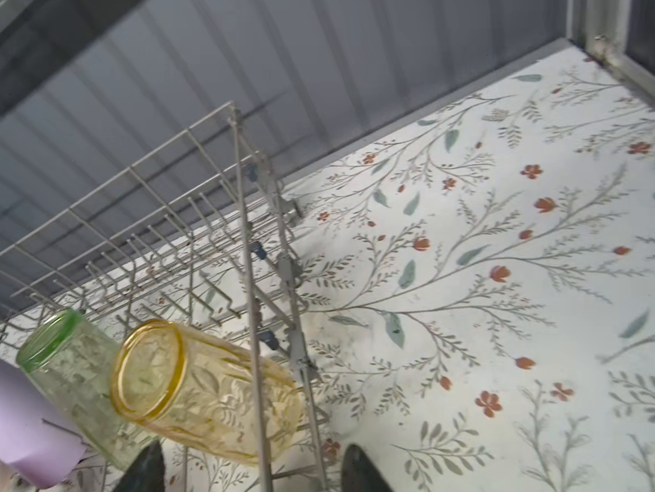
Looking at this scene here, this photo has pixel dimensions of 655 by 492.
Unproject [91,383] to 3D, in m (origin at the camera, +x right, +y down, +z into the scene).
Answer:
(-0.198, 0.108, 0.284)

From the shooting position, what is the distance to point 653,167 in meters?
0.365

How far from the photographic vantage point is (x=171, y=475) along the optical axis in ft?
0.247

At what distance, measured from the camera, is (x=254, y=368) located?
0.205 meters

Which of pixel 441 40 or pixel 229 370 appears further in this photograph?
pixel 441 40

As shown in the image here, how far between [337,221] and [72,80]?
1.195ft

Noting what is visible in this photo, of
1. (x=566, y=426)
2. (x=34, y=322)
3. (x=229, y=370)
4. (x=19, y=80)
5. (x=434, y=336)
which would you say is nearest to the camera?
(x=229, y=370)

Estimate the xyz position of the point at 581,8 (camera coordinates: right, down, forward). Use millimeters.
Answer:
(268, -241, 475)

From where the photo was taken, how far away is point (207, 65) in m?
0.439

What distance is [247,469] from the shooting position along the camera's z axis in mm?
336

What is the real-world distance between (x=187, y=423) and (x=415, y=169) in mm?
356

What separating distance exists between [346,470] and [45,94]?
53.7 centimetres

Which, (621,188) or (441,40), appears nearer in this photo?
(621,188)

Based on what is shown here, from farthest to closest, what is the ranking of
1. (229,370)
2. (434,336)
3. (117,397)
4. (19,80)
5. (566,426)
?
(19,80)
(434,336)
(566,426)
(229,370)
(117,397)

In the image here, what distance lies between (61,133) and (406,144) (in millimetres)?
455

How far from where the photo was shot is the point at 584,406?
289 millimetres

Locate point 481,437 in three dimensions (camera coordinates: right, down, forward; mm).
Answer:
(107, 129, 296)

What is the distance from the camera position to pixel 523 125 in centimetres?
43.9

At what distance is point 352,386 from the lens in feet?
1.144

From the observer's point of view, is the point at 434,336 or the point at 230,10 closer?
the point at 434,336

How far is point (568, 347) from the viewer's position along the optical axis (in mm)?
310

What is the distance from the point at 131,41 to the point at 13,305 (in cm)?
62.6

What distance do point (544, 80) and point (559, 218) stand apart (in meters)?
0.179
